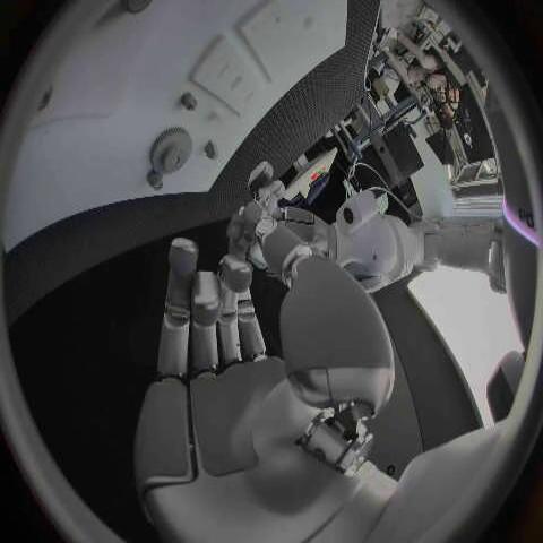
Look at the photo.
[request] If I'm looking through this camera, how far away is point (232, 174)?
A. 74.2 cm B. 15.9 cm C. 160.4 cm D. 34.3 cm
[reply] D
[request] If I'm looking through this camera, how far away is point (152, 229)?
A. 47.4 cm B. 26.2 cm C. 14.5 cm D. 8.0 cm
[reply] B
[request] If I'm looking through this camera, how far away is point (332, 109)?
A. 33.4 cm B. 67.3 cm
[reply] A
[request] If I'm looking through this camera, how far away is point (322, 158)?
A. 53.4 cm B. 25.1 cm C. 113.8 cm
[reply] C
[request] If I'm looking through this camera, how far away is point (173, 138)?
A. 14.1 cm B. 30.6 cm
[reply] A
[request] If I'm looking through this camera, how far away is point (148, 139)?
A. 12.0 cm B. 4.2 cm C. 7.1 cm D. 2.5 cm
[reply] A
